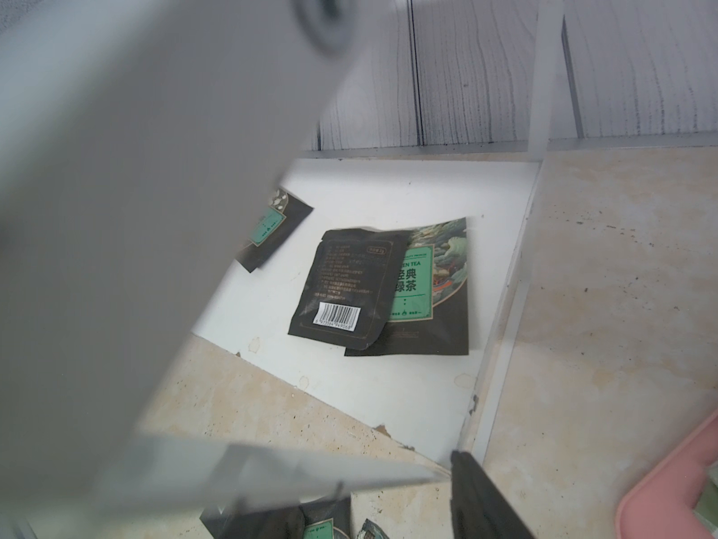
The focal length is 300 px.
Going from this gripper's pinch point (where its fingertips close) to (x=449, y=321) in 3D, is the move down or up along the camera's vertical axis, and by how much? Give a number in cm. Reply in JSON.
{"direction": "up", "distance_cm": 2.7}

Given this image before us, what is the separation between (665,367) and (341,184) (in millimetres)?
323

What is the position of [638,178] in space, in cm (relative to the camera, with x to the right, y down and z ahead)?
(32.3, -9.8, 33.4)

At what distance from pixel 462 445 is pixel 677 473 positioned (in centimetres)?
20.8

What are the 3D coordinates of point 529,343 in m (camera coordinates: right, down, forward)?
(0.177, 0.072, 0.297)

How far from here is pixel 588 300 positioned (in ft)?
0.966

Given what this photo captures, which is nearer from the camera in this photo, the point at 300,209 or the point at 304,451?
the point at 300,209

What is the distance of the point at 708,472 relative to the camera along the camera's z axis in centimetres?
19.7

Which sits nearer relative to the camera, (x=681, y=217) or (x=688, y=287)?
(x=688, y=287)

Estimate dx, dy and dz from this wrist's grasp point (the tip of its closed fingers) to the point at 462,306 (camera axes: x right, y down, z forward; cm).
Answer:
(5.5, -3.5, 8.1)

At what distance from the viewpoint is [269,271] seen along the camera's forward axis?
26.6cm

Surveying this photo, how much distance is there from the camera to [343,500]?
0.295 m

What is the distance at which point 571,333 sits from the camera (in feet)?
0.939

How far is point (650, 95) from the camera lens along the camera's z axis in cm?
34.2

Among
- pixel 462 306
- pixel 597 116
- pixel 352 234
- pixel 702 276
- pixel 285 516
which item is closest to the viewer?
pixel 285 516

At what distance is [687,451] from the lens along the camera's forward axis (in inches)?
8.31

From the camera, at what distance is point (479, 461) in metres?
0.265

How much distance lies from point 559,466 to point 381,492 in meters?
0.165

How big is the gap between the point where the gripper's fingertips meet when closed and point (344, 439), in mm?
268

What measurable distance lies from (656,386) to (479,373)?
209 millimetres

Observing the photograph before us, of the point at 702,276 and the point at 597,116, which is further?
the point at 597,116

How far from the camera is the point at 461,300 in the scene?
17.5 cm

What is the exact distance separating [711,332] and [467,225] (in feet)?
0.812

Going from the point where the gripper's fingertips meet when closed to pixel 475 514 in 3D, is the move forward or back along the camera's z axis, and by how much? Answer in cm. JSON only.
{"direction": "back", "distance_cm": 2.6}

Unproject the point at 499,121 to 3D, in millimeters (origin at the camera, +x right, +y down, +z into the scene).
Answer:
(206, -199, 438)

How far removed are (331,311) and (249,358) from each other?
0.072 m

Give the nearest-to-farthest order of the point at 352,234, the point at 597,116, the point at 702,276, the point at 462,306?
the point at 462,306 < the point at 352,234 < the point at 702,276 < the point at 597,116
